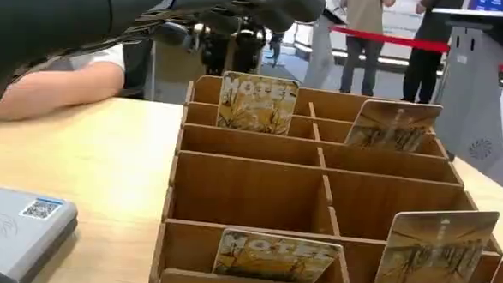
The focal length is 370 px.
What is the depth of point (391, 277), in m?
0.170
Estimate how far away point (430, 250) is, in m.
0.162
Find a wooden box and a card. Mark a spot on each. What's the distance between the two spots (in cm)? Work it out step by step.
Wooden box: pixel (298, 185), depth ≈ 20.3 cm
Card: pixel (258, 97), depth ≈ 21.5 cm
Offset in the image plane ≈ 5.4 cm
Depth offset = 21.5 - 20.3 = 1.2 cm
Straight-line distance = √(offset in the image plane² + depth offset²) = √(5.4² + 1.2²) = 5.5 cm
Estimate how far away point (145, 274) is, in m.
0.225
